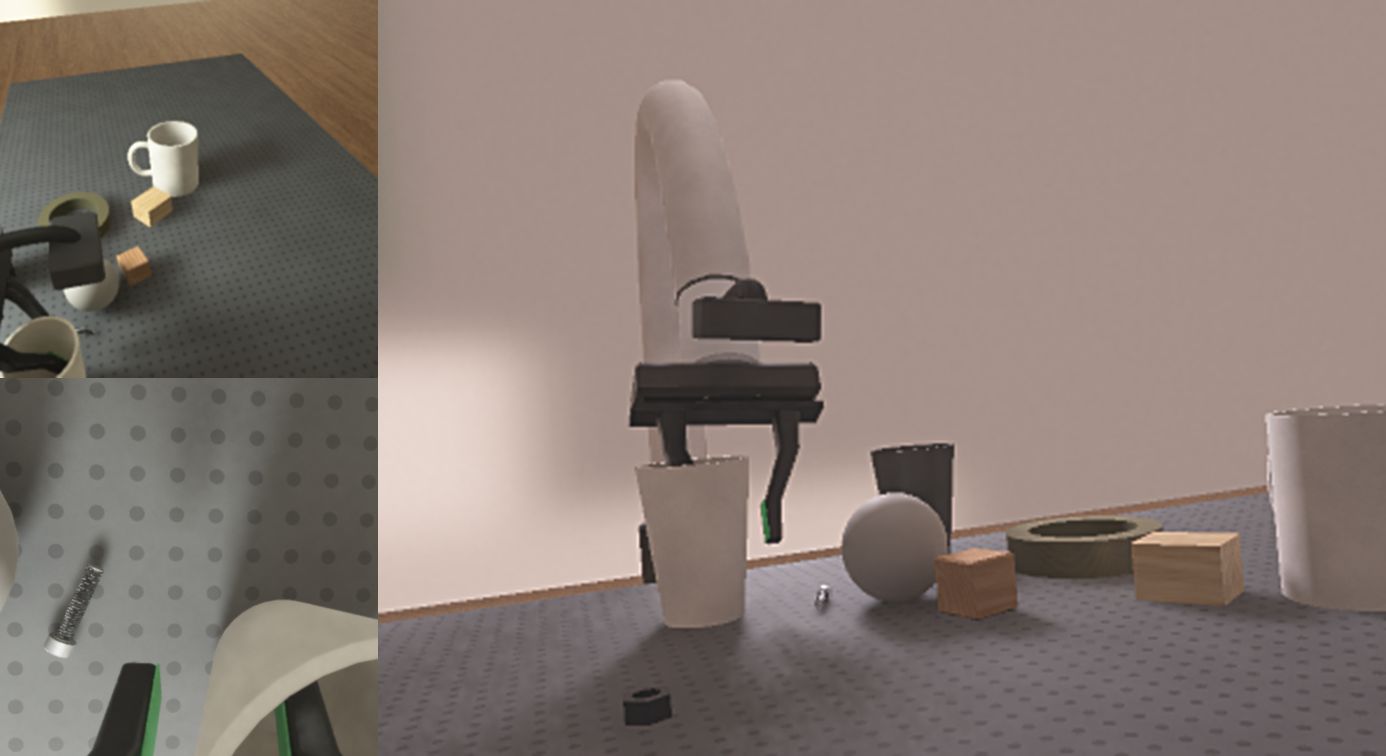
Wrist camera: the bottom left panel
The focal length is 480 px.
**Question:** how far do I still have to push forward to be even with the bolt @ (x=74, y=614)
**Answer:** 0.035 m.

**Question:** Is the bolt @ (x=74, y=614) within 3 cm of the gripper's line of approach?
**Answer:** No.

